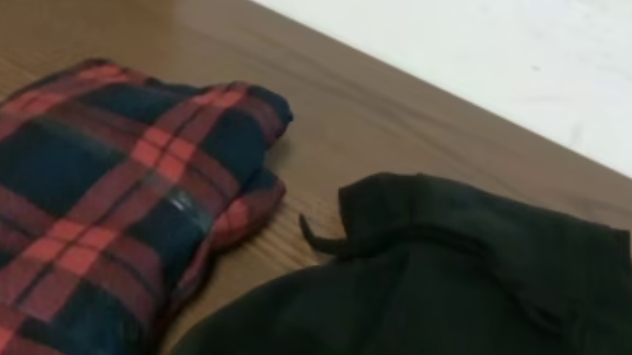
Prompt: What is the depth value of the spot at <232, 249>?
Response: 35.6 cm.

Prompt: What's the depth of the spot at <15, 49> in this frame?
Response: 48.7 cm.

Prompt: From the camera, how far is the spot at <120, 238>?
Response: 26.7 cm.

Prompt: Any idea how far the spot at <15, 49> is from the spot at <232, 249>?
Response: 26.8 cm.

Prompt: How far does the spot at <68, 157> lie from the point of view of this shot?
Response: 29.6 cm.

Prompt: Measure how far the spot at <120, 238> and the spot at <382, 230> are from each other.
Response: 14.2 cm.

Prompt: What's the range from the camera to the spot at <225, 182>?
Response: 33.0 cm.

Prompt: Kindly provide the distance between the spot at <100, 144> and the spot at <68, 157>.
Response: 1.8 cm.

